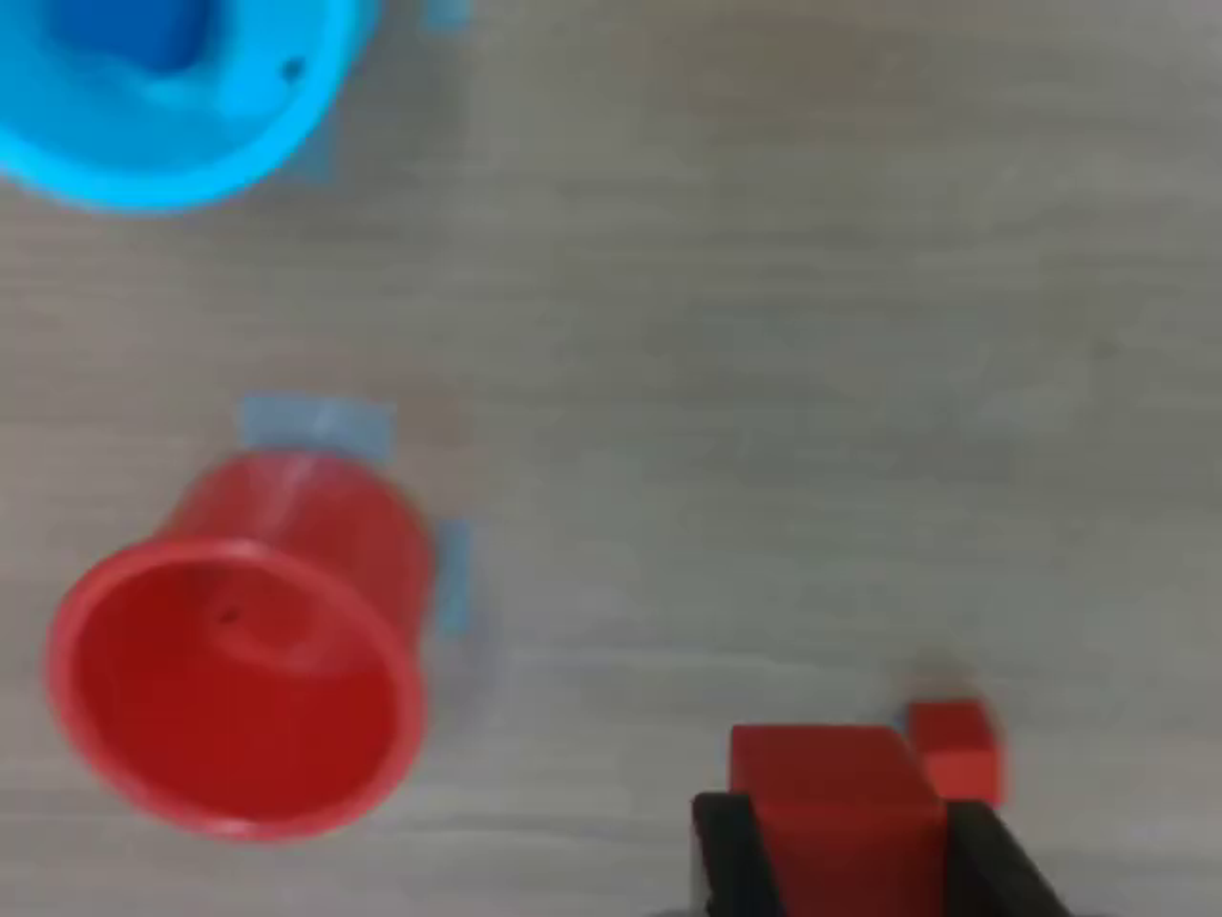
Prompt: For a two-finger grasp, how wide is the red cup?
Response: 87 mm

Prompt: I'd like the distance from the camera to the red cup.
Response: 357 mm

